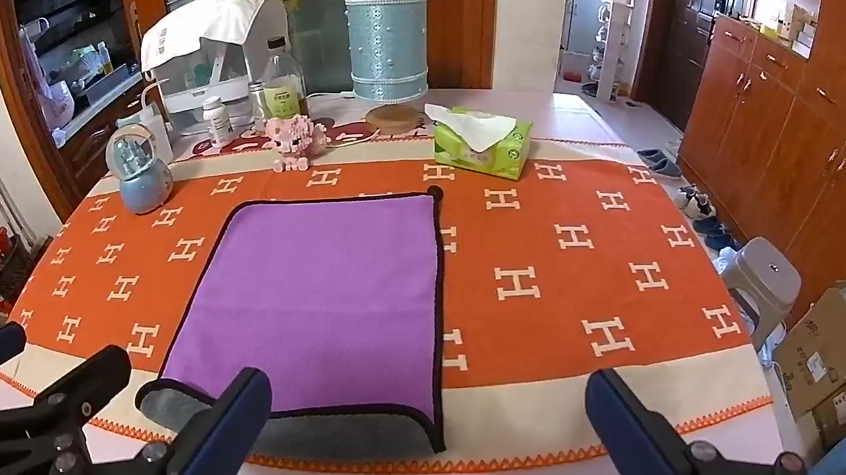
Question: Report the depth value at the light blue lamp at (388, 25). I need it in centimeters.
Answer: Approximately 49.0 centimeters.

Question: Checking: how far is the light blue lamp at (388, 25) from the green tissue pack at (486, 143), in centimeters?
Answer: approx 24.7 centimeters

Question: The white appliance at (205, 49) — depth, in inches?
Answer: The camera is 21.9 inches from the white appliance at (205, 49).

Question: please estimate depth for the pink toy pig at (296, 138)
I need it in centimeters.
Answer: It's roughly 53.2 centimeters from the lens.

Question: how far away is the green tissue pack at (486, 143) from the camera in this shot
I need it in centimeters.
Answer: Estimated at 48.9 centimeters.

